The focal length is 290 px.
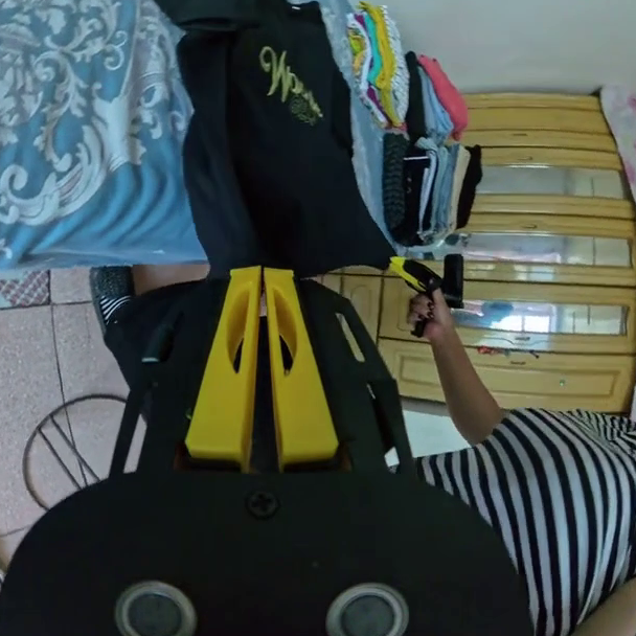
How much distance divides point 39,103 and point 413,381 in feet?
7.41

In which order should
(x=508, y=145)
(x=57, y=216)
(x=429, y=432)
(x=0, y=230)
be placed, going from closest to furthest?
(x=0, y=230) → (x=57, y=216) → (x=508, y=145) → (x=429, y=432)

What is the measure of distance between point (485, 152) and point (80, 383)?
2405 millimetres

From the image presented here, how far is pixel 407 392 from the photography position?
6.944 ft

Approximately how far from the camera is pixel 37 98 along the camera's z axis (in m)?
0.12

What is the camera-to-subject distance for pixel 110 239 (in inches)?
9.79

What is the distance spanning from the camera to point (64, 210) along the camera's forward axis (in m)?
0.18

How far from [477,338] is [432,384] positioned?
1.463 feet

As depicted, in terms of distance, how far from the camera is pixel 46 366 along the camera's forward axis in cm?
62.4

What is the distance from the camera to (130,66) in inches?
7.39

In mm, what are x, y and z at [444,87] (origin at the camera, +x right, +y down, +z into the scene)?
(653, -1041, 1064)

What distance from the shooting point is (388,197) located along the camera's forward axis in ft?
3.89

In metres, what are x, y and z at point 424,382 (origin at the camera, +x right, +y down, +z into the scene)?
(0.768, 0.465, 2.057)

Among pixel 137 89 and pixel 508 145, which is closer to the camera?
pixel 137 89

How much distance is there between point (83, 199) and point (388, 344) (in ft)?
6.71

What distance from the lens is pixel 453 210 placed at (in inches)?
45.00

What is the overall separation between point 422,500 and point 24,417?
1058 millimetres

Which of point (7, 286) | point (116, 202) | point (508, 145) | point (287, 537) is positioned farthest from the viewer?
point (508, 145)

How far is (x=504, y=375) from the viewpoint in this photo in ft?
5.91

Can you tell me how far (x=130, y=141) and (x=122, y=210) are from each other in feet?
0.24

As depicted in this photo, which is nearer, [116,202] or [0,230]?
[0,230]

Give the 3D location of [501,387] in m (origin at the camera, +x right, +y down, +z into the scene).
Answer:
(1.267, 0.493, 1.818)

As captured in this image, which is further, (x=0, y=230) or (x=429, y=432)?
(x=429, y=432)
